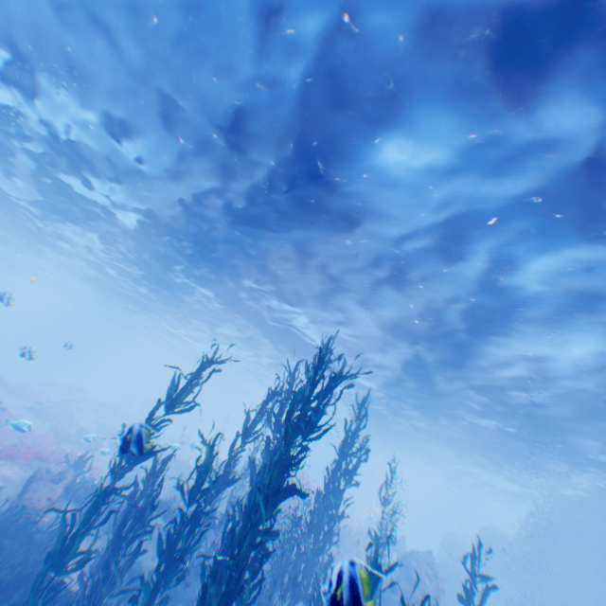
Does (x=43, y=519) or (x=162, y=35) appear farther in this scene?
(x=43, y=519)

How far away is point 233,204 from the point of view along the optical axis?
1162 centimetres

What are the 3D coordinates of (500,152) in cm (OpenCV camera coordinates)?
(416, -317, 639)

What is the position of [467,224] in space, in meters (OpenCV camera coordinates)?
(4.42, -2.10, 8.15)

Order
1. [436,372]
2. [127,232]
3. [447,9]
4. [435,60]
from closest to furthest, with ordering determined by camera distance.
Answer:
[447,9] < [435,60] < [436,372] < [127,232]

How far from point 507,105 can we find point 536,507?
3453cm

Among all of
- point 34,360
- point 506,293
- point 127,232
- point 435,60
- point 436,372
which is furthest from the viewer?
point 34,360

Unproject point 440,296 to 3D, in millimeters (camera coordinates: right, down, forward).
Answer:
(5041, -225, 11086)

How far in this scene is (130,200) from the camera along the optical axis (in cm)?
1477

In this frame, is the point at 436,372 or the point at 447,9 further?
the point at 436,372

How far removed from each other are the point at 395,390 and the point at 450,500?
221 feet

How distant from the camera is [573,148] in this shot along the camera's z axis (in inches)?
229

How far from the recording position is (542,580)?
2389cm

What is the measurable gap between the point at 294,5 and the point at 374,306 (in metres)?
10.3

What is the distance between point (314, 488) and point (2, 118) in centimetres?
2766

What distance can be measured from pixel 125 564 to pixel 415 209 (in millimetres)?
11253

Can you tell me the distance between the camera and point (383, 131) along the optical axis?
702 centimetres

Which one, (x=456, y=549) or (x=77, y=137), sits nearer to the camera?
(x=77, y=137)

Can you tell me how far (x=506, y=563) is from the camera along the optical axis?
85.9 feet

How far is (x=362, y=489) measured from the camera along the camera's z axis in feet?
185

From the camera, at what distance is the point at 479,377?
49.0 feet

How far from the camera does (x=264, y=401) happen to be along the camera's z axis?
8609 mm

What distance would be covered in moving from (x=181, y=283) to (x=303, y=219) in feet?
47.0
